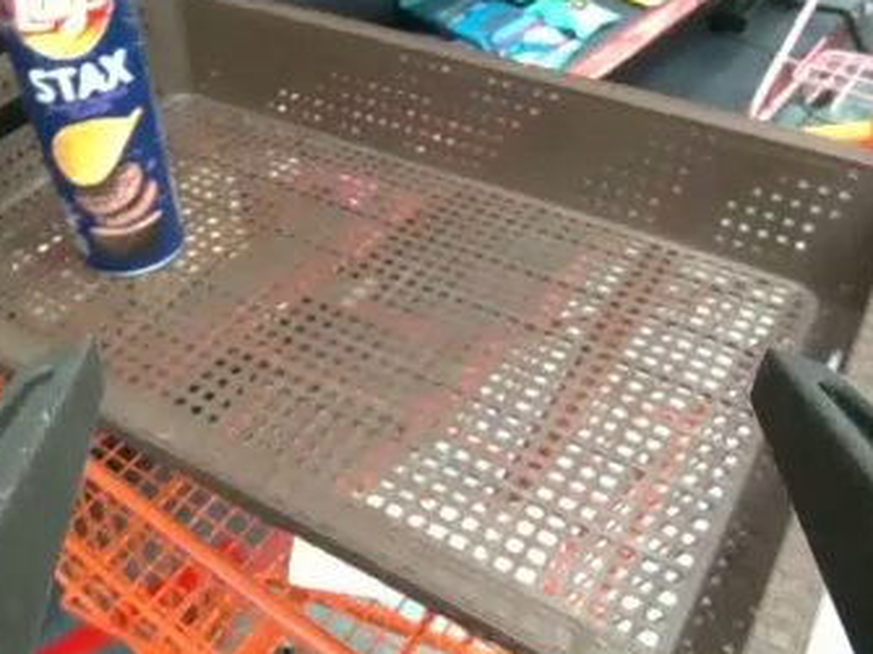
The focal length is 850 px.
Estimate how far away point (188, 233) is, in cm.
54.6
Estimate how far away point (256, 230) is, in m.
0.547
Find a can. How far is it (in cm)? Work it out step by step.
Position in the image: (69, 19)
Edges: (29, 108), (144, 73)
Span in the image = sqrt((144 - 29)^2 + (108 - 73)^2) = 120 px
True span: about 6.1 cm
Distance from the camera = focal length * true span / span in the image = 850 * 6.1 / 120 = 43.2 cm
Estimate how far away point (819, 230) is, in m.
0.468
